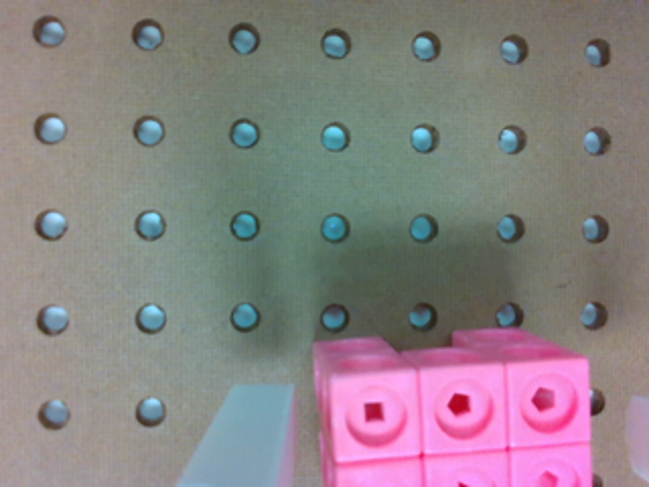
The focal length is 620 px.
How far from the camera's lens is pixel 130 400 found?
170mm

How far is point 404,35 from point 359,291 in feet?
0.238

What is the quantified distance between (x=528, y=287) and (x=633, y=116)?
59 mm

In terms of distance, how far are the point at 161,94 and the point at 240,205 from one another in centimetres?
3.6

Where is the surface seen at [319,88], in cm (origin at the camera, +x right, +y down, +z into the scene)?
(-0.2, -4.3, 17.2)

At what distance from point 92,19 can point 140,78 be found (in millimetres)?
19

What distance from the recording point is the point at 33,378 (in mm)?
167

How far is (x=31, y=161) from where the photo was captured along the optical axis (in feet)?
0.541

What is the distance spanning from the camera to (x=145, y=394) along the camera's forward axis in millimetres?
170

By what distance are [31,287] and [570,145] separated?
0.155 m

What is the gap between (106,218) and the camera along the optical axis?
167mm

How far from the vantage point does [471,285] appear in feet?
0.586

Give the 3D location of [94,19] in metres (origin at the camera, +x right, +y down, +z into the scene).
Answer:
(-0.061, -0.059, 0.165)

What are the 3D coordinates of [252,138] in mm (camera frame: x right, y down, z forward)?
(-20, -29, 173)

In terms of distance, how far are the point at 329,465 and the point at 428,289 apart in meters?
0.057

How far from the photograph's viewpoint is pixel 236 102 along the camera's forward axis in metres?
0.170

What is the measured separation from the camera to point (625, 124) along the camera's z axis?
7.19 inches

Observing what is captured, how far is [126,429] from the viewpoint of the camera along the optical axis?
0.558 ft
